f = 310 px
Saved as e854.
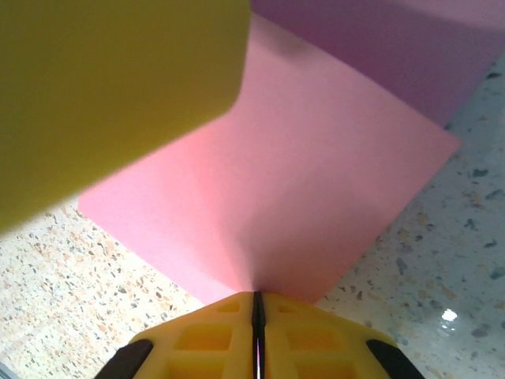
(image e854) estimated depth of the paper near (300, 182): 8.1cm
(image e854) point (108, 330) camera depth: 14.4cm
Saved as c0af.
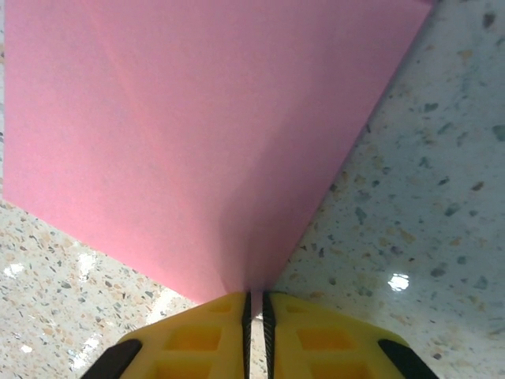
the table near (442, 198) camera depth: 6.8cm
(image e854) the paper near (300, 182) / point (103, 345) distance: 13.6cm
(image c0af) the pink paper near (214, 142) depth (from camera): 7.8cm
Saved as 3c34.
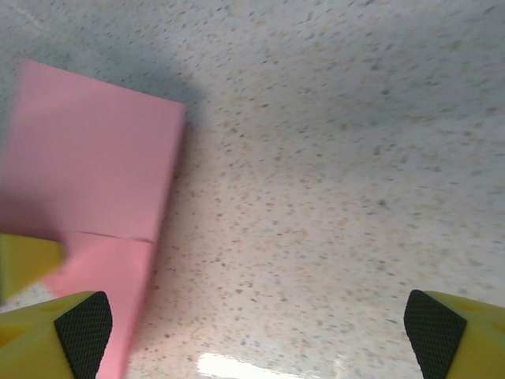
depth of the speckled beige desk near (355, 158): 19.2cm
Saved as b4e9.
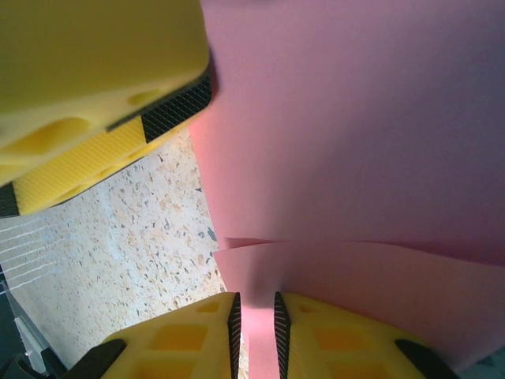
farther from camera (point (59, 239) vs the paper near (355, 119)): point (59, 239)
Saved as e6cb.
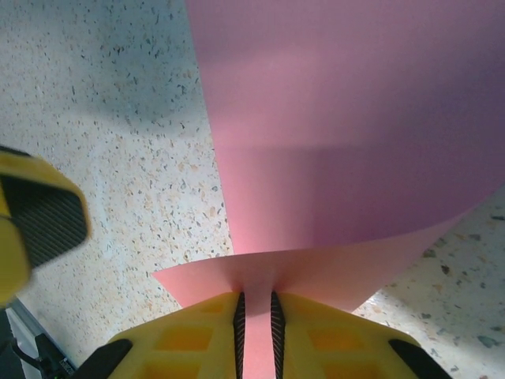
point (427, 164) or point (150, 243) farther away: point (150, 243)
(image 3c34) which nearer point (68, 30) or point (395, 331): point (395, 331)
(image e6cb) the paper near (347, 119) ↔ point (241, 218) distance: 5.9cm
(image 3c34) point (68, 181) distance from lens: 19.2cm
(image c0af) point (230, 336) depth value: 6.4cm
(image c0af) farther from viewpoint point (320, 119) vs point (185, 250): point (185, 250)
